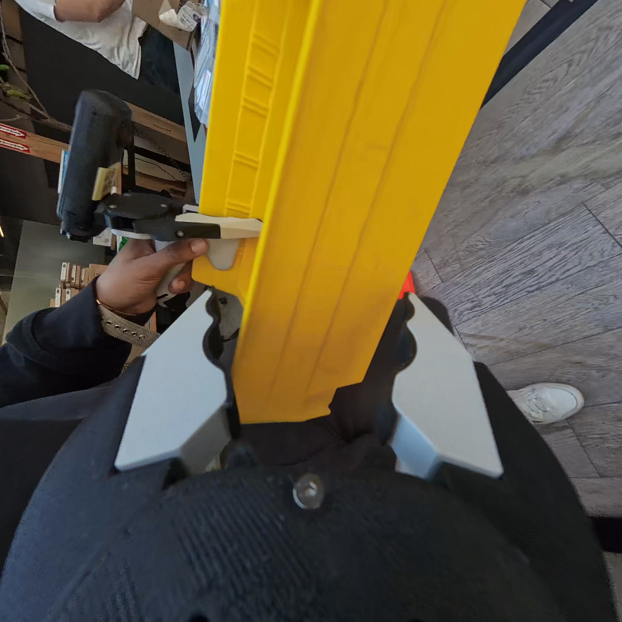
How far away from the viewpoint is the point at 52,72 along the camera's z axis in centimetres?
272.9

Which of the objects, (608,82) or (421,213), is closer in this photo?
(421,213)

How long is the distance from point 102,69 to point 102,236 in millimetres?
1812

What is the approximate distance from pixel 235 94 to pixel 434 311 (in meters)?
0.291

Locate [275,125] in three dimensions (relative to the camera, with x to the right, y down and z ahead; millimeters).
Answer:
(-36, -184, 259)

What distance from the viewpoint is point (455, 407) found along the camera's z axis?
71mm

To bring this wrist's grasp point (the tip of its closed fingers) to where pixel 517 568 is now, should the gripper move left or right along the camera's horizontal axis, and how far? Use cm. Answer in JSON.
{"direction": "right", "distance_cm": 3.2}

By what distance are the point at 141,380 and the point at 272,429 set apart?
0.650 feet

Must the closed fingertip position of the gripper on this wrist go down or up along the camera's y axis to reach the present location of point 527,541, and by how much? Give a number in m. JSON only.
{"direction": "down", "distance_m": 0.056}

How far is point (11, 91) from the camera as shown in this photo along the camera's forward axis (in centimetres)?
268.8

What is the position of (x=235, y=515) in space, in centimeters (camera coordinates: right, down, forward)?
(-1.3, 3.7, 4.7)

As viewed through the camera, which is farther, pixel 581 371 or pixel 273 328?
pixel 581 371

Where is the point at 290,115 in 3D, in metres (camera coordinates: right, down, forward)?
(-0.007, -0.069, 0.092)

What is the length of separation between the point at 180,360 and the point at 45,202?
542.4 centimetres

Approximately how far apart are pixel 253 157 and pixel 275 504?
0.964ft

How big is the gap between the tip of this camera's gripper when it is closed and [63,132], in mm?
4807

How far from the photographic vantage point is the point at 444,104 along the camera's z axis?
4.63 inches

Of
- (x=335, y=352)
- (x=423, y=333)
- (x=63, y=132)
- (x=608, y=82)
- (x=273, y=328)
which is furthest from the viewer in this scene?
(x=63, y=132)

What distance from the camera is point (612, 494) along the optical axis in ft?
2.164

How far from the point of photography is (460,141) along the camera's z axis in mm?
131

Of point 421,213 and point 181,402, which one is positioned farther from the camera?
point 421,213

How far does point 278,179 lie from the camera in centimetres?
9.9

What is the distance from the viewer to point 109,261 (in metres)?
3.976

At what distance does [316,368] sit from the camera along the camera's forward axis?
0.498 ft

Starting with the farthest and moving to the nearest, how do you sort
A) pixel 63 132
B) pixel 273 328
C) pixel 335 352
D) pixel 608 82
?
1. pixel 63 132
2. pixel 608 82
3. pixel 335 352
4. pixel 273 328

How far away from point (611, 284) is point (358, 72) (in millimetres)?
954

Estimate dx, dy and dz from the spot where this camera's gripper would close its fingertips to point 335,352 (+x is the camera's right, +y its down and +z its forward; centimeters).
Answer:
(1.4, 3.9, 0.1)
